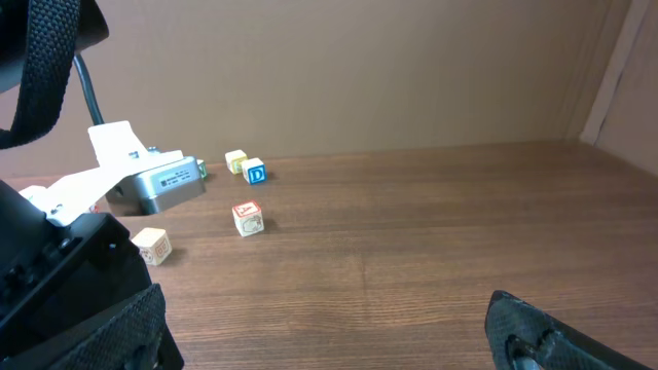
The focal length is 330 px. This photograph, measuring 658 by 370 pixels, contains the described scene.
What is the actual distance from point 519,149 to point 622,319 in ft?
1.269

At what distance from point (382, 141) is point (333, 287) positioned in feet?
1.191

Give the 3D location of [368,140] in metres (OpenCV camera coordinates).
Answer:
(0.081, -0.083, 0.634)

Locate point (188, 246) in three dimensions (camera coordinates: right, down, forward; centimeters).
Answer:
(-17.0, 7.7, 41.2)

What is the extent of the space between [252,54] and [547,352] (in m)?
0.562

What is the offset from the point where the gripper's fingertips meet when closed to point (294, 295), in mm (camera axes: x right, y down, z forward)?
(-31, 78, 241)

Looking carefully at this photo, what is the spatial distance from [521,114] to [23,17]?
0.704m

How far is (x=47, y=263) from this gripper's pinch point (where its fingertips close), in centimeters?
11.0

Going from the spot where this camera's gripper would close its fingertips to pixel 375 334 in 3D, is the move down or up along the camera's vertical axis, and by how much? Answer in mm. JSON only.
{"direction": "down", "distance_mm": 98}

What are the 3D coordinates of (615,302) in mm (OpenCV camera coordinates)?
(273, 112, 311)

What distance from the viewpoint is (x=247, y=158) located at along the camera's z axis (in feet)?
1.917

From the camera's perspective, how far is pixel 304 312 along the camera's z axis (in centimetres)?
31.6

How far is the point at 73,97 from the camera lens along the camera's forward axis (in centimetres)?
56.0

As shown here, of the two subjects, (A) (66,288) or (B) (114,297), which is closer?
(A) (66,288)

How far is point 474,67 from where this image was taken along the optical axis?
22.75 inches

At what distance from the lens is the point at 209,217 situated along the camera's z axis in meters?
0.468

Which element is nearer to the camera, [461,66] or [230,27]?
[230,27]

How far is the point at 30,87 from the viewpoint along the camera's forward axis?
10.2 centimetres

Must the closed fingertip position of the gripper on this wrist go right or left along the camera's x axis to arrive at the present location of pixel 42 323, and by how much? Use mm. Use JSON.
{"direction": "left", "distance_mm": 96}

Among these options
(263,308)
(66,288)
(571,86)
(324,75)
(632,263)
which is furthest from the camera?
(571,86)

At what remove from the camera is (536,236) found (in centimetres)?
39.9

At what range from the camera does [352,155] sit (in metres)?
0.625

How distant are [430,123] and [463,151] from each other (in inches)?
3.16

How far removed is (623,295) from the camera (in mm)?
318

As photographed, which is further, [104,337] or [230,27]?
[230,27]

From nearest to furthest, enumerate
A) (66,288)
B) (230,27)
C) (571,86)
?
(66,288) → (230,27) → (571,86)

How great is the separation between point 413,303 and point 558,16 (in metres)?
0.545
